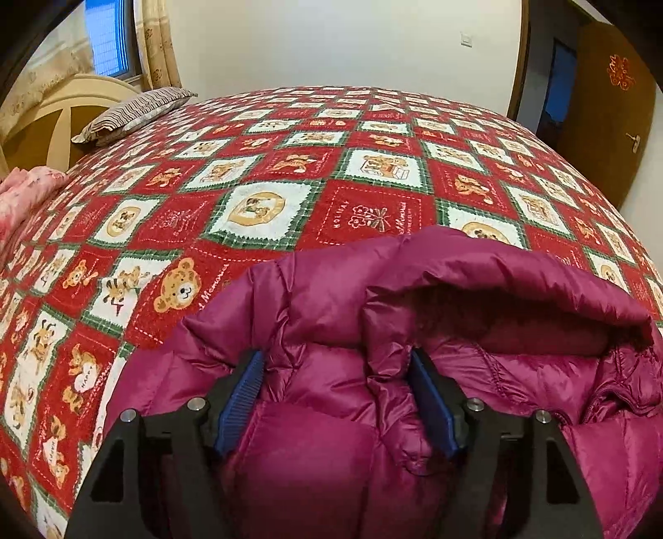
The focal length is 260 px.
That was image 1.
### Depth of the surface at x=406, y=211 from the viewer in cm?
18.7 cm

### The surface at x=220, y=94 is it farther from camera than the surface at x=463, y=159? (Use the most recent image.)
Yes

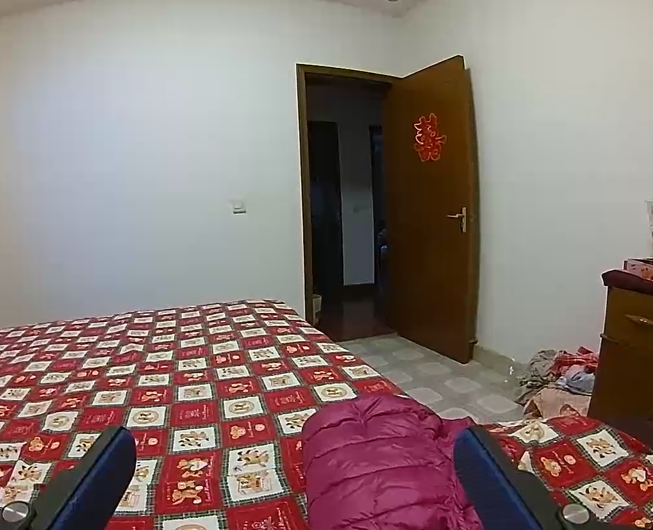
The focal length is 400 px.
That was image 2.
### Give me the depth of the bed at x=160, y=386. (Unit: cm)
80.4 cm

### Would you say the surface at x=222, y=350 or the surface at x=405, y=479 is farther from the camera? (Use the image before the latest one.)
The surface at x=222, y=350

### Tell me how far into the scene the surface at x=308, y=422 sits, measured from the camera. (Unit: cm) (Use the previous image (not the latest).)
8.3 cm

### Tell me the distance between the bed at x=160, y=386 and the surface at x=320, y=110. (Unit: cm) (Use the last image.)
268.9 cm

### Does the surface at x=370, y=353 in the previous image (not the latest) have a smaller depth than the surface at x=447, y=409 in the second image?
Yes

